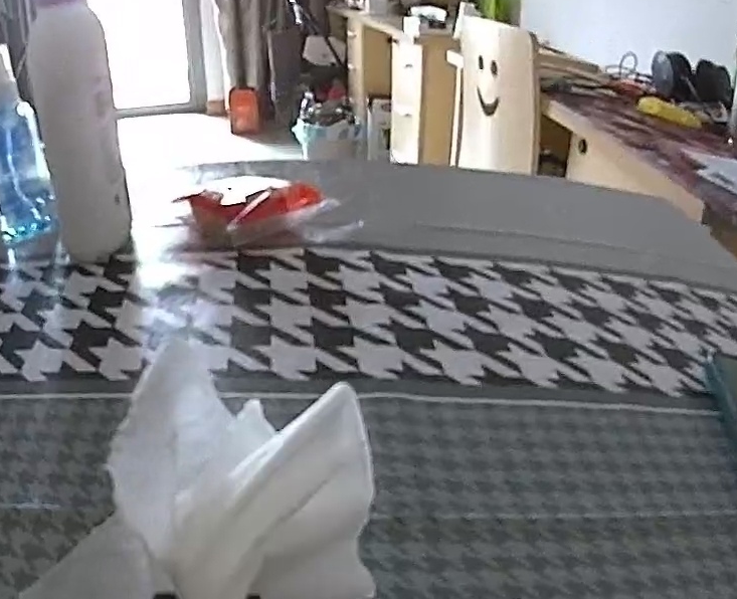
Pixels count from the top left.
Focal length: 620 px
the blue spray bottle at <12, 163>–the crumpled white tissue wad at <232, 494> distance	12 inches
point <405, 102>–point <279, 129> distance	64 inches
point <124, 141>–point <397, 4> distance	65 inches
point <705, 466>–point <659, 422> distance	1 inch
